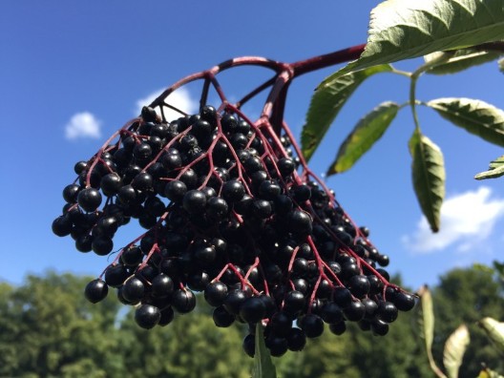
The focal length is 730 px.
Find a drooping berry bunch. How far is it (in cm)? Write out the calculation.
Pixel: (227, 224)
Opposite edges: (81, 161), (410, 307)
Size in pixels = √((410 − 81)² + (307 − 161)²) = 360 px
True size ≈ 10.0 cm
Depth = focal length × true size / size in pixels = 730 × 10.0 / 360 = 20.3 cm
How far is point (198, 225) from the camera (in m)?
0.20
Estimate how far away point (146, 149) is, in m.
0.21
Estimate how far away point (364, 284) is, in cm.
20.0
